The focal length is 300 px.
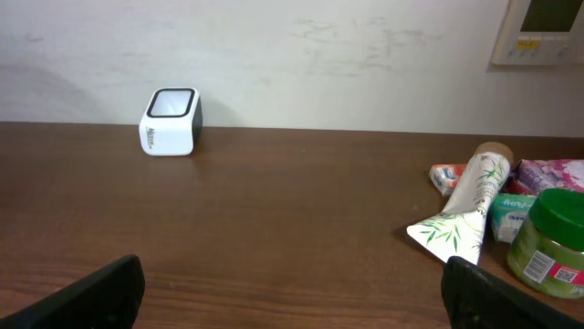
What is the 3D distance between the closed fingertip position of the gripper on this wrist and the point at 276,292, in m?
0.21

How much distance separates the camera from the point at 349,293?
286 mm

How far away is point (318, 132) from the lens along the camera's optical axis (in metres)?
0.62

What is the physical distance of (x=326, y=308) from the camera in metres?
0.27

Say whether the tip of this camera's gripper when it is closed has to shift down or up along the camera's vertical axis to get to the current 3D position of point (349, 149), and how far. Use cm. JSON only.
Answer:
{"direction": "up", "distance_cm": 6.2}

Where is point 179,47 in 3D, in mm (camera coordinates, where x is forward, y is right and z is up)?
(573, -214, 227)

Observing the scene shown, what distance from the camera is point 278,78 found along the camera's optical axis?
591 mm

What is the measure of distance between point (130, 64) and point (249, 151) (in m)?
0.31

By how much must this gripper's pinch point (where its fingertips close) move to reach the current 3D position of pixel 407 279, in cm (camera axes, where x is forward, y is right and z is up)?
(20.5, 12.0, -8.2)

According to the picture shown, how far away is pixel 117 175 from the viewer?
1.543 feet

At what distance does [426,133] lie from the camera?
62.0cm

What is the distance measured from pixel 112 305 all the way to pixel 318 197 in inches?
13.90

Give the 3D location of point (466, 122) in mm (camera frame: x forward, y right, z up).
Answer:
(612, 369, 87)

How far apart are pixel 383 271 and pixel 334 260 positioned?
52 millimetres

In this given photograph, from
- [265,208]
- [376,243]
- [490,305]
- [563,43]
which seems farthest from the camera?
[563,43]

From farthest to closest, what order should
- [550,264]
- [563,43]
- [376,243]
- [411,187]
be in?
[563,43]
[411,187]
[376,243]
[550,264]

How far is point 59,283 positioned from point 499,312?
366 millimetres

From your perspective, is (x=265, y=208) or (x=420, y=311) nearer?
(x=420, y=311)

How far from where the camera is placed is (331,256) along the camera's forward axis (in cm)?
32.6

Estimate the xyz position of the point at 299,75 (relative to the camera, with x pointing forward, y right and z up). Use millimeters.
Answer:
(586, 21, 175)

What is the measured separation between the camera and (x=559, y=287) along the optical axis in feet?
0.88

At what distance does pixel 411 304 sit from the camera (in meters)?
0.28

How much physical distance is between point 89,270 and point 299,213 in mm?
242

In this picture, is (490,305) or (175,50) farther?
(175,50)

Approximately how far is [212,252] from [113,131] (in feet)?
1.45

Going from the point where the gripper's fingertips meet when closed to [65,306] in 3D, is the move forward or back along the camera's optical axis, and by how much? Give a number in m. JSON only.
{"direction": "back", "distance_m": 0.030}
